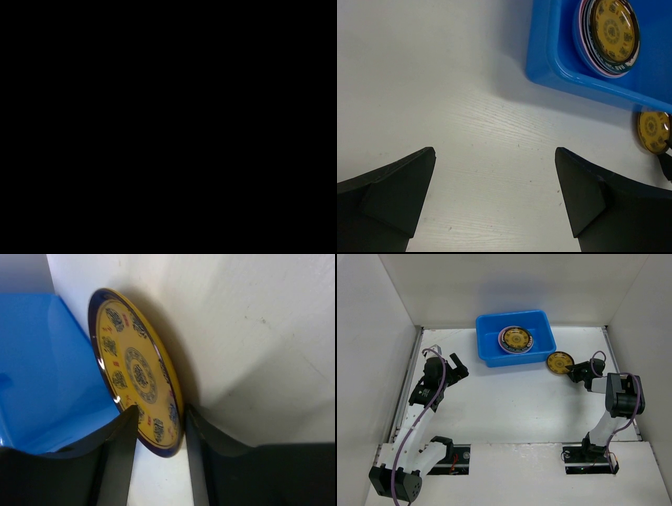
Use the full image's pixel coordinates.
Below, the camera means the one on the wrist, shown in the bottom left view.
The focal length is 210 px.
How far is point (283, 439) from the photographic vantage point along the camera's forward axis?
0.301 feet

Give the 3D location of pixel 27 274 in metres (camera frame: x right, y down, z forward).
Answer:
(-0.238, -0.180, 0.346)

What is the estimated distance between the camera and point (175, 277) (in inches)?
4.23

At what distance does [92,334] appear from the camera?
213mm

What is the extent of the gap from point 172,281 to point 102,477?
9.8cm

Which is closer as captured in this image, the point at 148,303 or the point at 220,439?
the point at 220,439

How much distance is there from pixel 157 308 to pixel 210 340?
0.046 metres

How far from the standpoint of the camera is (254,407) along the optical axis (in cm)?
9.8

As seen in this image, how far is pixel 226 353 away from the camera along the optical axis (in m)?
0.099

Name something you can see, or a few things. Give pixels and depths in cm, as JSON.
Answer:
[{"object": "bin wall", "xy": [41, 370], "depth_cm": 23.1}]

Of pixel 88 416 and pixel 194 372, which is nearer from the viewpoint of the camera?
pixel 194 372

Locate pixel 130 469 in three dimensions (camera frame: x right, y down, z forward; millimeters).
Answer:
(-21, 49, 115)

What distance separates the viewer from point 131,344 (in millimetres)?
171

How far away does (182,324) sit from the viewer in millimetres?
117

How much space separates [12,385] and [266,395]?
0.232 m

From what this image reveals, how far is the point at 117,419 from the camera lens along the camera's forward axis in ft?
0.361

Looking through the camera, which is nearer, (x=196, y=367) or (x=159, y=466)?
(x=196, y=367)
